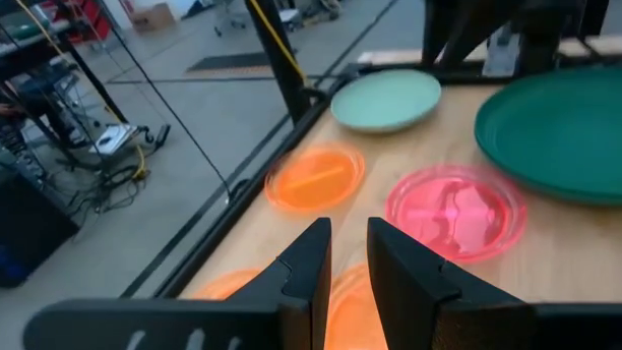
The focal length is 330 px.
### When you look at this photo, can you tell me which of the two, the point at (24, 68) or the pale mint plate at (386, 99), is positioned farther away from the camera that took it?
Looks like the point at (24, 68).

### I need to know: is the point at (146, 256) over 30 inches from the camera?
yep

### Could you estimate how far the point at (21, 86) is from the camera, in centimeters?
264.0 centimeters.

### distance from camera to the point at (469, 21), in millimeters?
Depth: 282 millimeters.

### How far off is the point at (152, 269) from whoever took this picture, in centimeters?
Somewhere near 178.6 centimeters.

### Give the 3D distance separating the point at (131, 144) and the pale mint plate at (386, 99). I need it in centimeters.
~278.3 centimeters

